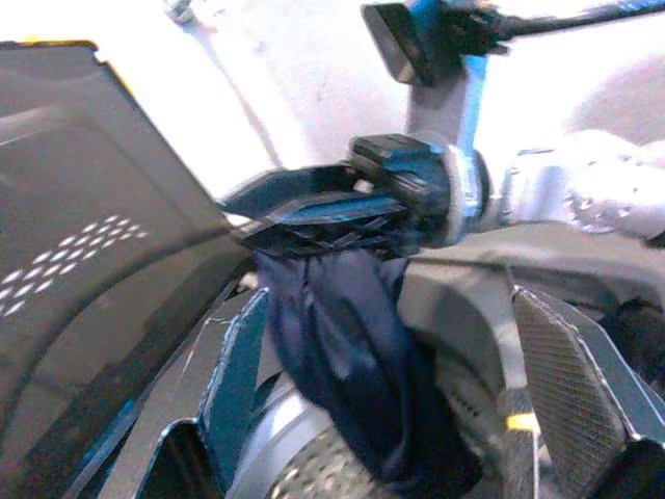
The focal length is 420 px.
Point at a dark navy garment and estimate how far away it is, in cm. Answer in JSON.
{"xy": [353, 364], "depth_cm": 40.2}
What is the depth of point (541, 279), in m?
0.329
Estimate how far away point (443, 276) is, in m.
0.368
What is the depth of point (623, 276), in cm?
31.2
